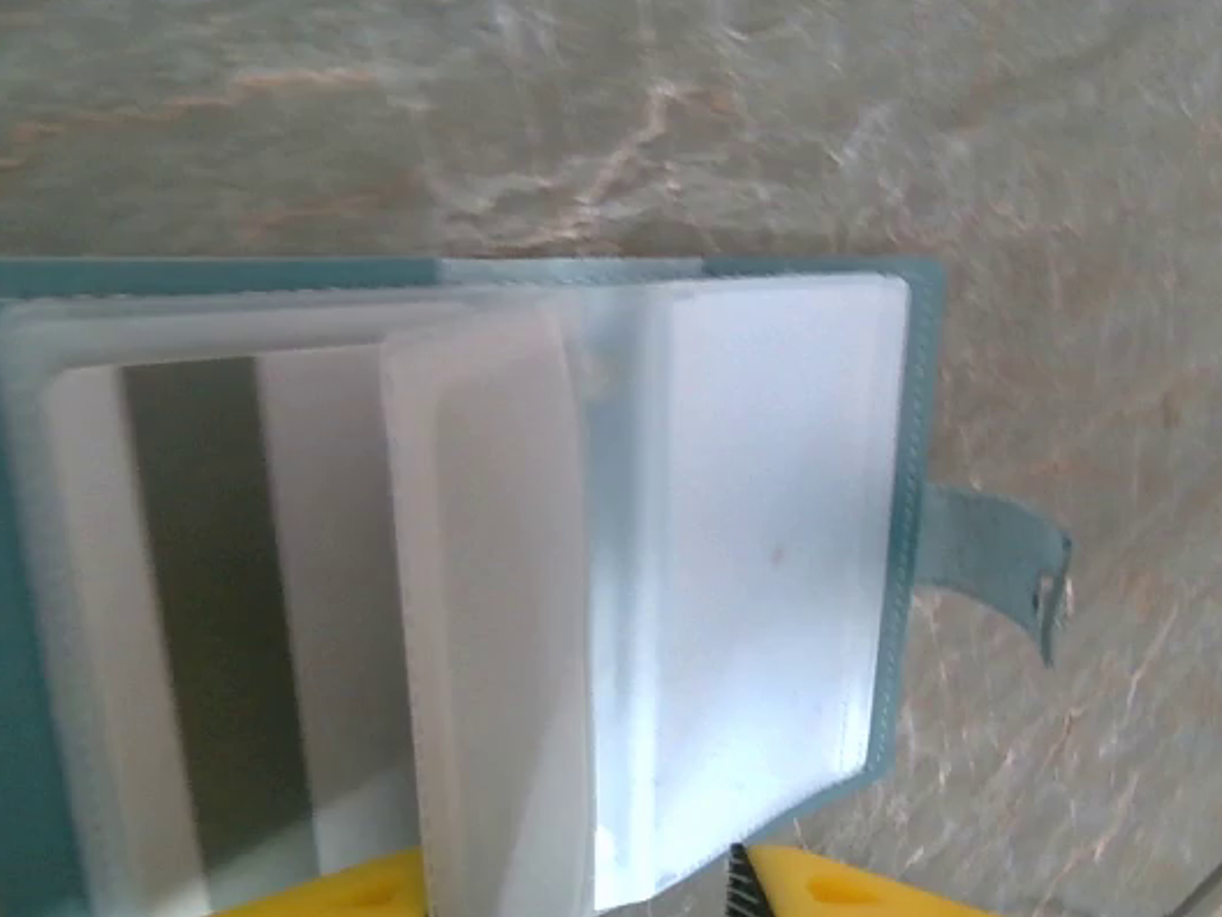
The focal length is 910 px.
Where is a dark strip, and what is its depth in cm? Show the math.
Position in the image: (190, 411)
Opposite edges: (166, 638), (285, 622)
Span in the image = √((285 − 166)² + (638 − 622)²) = 120 px
Actual span ≈ 1.2 cm
Depth = focal length × actual span / span in the image = 910 × 1.2 / 120 = 9.1 cm
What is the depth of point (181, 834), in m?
0.10
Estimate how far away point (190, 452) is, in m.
0.09
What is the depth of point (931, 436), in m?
0.18
